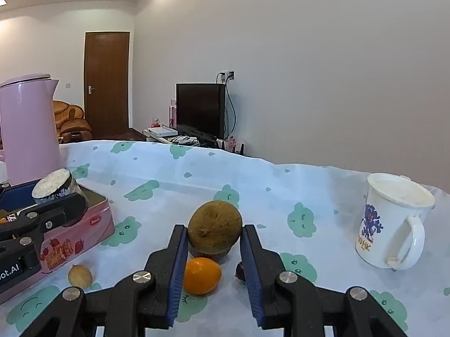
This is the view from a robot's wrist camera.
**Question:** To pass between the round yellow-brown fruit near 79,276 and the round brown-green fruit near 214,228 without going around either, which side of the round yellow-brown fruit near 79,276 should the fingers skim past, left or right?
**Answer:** Right

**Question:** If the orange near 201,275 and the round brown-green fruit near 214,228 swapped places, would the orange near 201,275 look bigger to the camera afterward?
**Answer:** Yes

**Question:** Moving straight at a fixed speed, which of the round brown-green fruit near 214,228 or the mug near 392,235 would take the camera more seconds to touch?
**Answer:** The mug

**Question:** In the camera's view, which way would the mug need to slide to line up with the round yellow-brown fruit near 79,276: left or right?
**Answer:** Left

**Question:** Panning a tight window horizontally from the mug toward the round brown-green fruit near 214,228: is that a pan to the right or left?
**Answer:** Left

